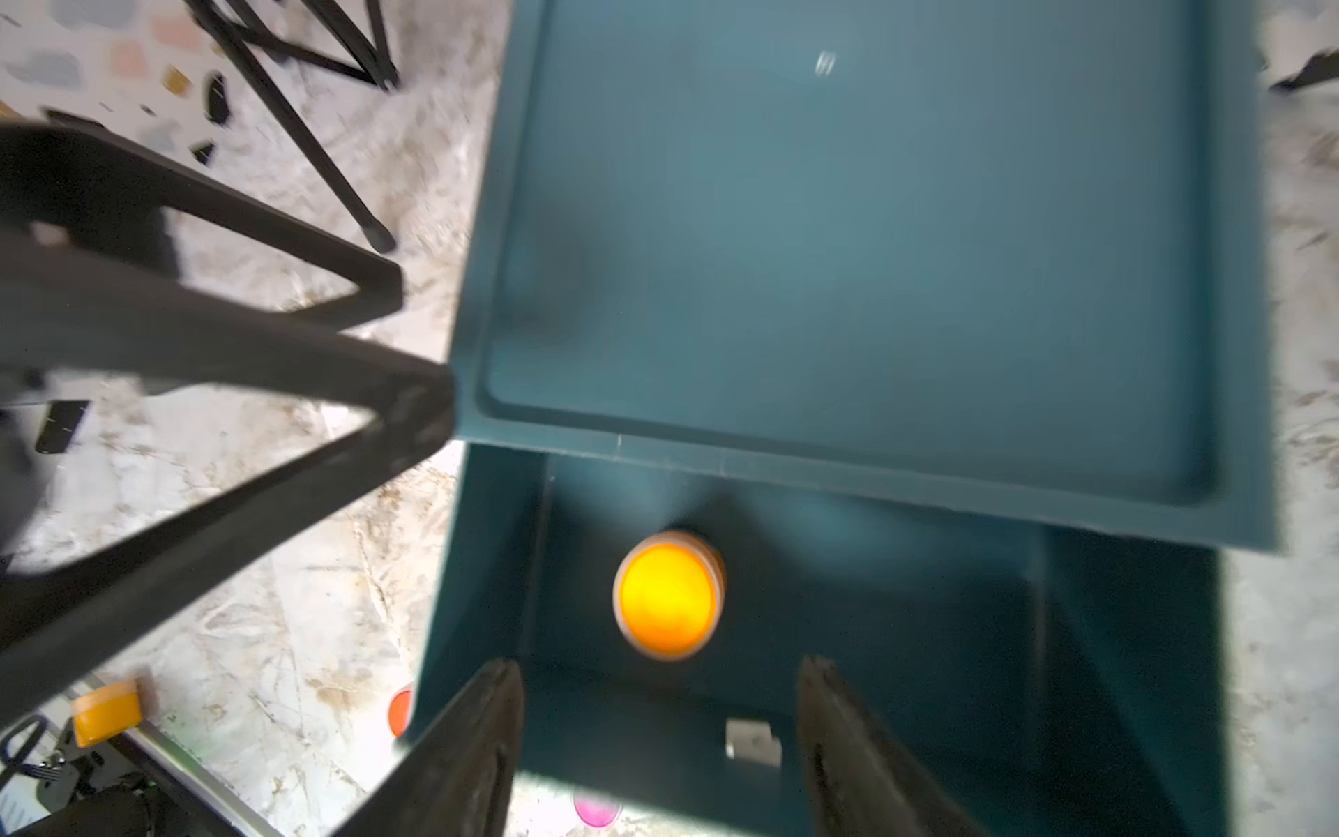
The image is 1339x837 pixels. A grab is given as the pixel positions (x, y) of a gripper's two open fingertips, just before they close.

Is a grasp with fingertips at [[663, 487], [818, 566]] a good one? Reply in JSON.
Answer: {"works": false, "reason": "slips"}

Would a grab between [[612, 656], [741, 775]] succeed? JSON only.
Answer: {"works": false, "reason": "misses"}

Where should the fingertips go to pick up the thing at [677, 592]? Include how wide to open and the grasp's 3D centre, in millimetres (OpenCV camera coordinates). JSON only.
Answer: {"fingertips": [[614, 532], [743, 633]], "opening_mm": 56, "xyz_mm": [6, 55, 166]}

